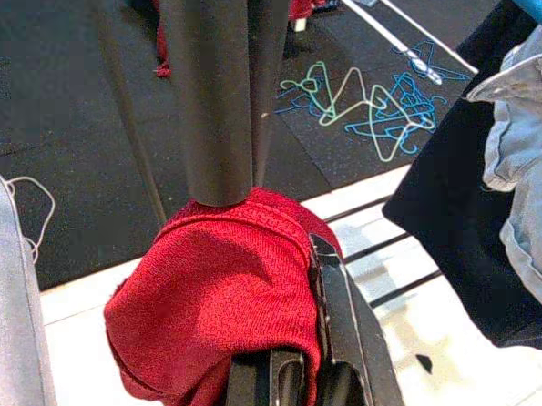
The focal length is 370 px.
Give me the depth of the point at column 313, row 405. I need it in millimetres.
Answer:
I'd say 68mm.
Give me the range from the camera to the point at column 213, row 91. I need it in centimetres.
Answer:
7.1cm.
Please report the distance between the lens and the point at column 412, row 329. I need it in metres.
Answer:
0.861m.
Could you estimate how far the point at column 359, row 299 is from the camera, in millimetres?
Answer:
About 78mm from the camera.
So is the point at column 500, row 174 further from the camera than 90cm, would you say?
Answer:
no
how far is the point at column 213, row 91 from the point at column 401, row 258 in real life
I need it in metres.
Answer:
That's roughly 0.964m.
